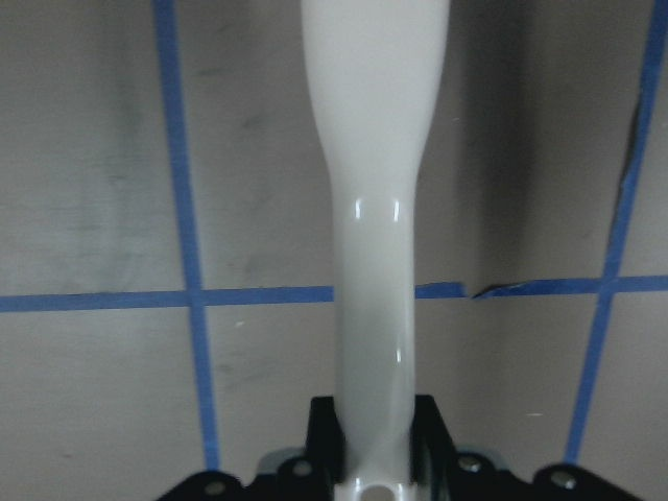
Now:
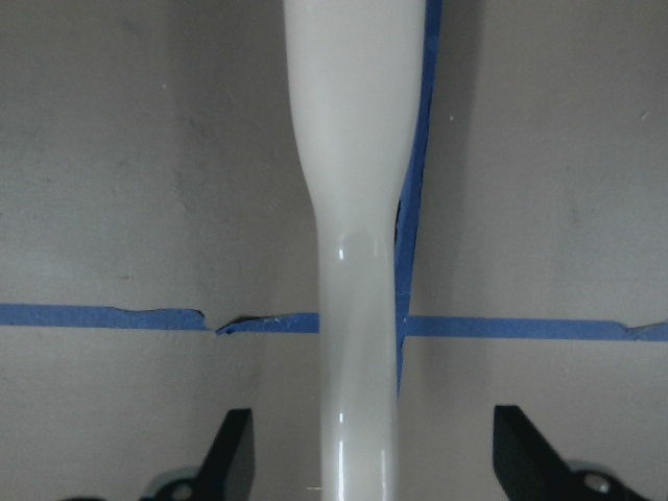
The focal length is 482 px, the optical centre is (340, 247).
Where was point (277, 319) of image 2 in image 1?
[519, 286]
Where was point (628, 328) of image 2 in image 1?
out of view
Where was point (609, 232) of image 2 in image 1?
out of view
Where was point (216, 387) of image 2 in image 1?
[468, 340]
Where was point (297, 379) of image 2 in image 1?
[529, 330]
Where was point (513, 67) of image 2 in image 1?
out of view
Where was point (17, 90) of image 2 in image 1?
hidden
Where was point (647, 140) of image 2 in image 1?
out of view
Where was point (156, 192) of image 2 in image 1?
[441, 197]
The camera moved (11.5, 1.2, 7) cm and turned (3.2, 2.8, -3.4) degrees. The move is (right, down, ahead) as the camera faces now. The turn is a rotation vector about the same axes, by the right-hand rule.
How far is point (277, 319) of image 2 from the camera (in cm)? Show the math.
Same point in image 1: (519, 286)
Lens distortion: small
Corrected for the turn = (519, 286) rotated by (-3.2, -2.8, 3.4) degrees = (490, 322)
Parallax in x = 490 - 277 = 213 px
Pixels from centre = 490 - 340 = 150 px
Depth = (focal length · move right - pixels from centre · move ahead) / parallax = (482 · 11.5 - 150 · 7) / 213 = (5543 - 1050) / 213 = 4493 / 213 = 21.1 cm
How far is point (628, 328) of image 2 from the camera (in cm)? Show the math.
Same point in image 1: out of view, so can't triangulate
Estimated depth ≈ 22.3 cm
